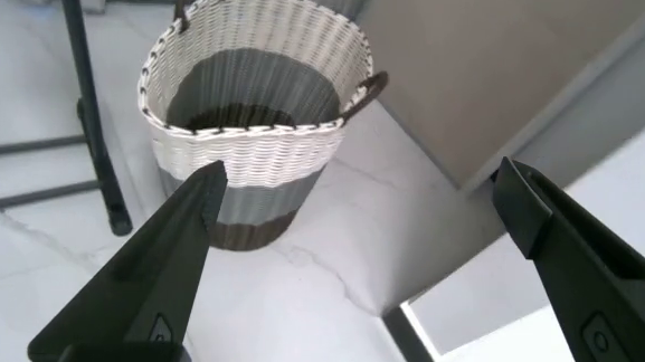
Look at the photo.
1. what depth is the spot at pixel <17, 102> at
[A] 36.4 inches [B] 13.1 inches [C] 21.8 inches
[A]
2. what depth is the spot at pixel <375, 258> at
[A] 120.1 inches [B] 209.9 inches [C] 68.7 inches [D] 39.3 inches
[D]
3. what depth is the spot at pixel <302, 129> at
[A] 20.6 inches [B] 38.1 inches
[A]
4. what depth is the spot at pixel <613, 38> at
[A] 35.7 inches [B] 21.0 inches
[A]
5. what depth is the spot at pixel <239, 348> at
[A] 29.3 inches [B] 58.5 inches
[A]
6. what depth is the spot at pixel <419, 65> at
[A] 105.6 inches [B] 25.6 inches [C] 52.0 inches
[C]
